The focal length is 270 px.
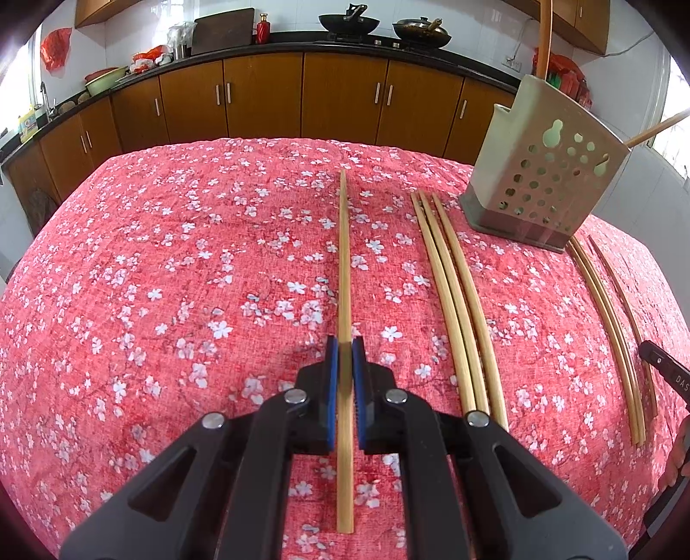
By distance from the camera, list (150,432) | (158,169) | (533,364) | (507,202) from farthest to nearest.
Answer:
1. (158,169)
2. (507,202)
3. (533,364)
4. (150,432)

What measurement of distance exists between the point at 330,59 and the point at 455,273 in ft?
3.88

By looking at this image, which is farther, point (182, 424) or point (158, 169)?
point (158, 169)

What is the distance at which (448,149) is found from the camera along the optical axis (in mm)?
1197

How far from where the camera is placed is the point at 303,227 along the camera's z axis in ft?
0.60

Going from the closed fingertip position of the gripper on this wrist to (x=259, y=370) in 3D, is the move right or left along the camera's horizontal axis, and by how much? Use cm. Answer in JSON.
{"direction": "left", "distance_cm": 4.0}

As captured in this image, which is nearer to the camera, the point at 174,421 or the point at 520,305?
the point at 174,421

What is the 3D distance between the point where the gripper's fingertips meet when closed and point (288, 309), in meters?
0.04

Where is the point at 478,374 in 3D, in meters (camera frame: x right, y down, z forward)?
(0.071, 0.049, 0.121)

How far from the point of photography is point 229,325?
0.422 feet

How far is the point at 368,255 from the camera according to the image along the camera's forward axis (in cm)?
17.2

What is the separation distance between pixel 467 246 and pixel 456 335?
88mm

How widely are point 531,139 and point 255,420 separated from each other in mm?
219

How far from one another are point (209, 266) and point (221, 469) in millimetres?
131

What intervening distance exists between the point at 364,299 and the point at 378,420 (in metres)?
0.09

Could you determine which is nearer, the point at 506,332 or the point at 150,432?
the point at 150,432

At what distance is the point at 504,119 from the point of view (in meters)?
0.14

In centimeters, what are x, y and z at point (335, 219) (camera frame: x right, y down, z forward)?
(-0.6, -4.5, 19.2)

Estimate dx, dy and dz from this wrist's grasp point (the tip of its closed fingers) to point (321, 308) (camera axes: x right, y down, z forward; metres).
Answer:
(-0.012, -0.020, 0.012)

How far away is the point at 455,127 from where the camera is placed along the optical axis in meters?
1.09

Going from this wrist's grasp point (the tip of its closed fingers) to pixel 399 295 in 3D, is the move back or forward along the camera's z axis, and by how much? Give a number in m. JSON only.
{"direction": "forward", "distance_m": 0.023}

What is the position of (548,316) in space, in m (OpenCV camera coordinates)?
(0.152, 0.026, 0.153)

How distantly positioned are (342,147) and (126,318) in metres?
0.27

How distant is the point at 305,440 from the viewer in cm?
6.0

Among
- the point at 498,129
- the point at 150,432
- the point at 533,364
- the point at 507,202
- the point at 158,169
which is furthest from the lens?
the point at 158,169

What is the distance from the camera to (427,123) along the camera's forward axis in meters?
1.09

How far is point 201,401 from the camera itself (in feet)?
0.33
